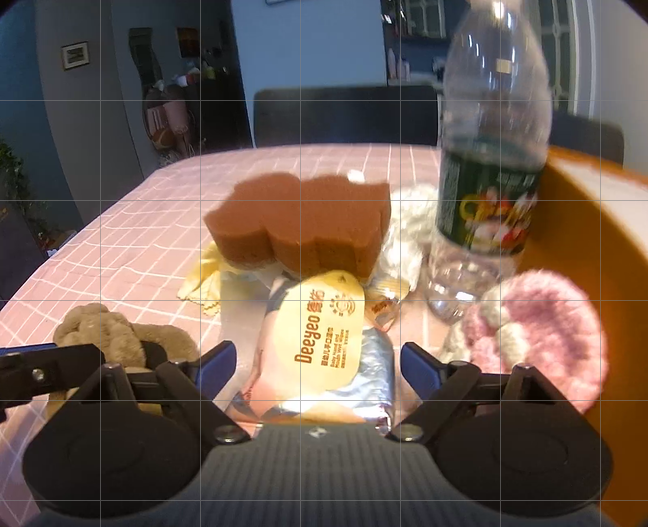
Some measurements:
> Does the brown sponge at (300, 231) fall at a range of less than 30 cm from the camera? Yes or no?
Yes
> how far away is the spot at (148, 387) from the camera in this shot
8 cm
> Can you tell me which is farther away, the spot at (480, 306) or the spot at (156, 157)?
The spot at (156, 157)
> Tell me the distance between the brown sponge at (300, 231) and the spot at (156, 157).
292 cm
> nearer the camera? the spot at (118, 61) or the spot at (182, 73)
The spot at (118, 61)
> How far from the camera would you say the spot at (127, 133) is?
201 cm
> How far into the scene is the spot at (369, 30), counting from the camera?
130 cm
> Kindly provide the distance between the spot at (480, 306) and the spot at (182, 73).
345 cm
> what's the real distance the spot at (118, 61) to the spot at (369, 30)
203 cm
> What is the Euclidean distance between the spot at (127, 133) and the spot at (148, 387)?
279 cm
